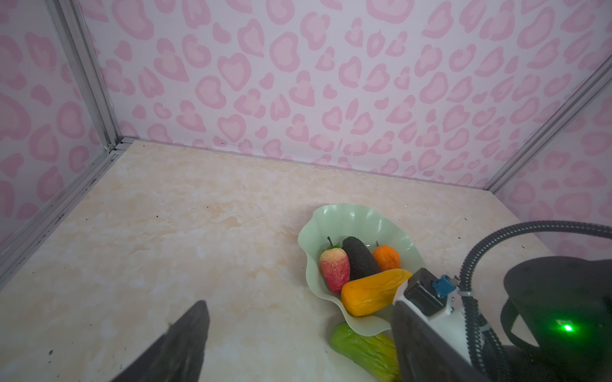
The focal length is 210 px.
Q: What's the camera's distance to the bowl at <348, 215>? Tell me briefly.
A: Estimated at 43.6 cm.
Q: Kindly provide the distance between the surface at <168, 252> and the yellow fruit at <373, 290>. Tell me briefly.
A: ~32.9 cm
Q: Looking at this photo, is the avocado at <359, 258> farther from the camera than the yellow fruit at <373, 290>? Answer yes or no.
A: Yes.
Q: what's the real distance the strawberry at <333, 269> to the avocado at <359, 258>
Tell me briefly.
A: approx 5.1 cm
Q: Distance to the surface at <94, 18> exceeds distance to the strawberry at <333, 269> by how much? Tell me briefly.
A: Something like 6.1 cm.
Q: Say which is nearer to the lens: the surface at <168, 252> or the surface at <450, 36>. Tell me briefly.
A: The surface at <168, 252> is nearer.
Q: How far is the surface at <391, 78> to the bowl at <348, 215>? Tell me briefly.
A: Close to 34.2 cm.
